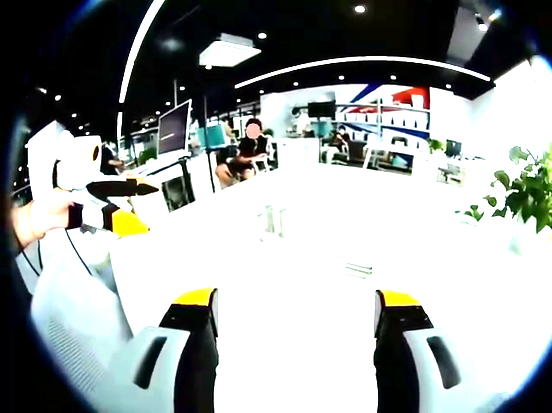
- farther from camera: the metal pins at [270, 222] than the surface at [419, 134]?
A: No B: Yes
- A: No
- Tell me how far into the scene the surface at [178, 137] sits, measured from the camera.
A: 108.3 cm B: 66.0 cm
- B: 66.0 cm
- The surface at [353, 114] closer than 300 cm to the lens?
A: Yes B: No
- B: No
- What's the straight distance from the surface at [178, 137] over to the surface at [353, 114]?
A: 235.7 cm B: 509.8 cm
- B: 509.8 cm
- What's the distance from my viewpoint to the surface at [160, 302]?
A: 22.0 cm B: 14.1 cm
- A: 22.0 cm
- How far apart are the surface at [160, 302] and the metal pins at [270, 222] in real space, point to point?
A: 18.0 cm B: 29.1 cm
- B: 29.1 cm
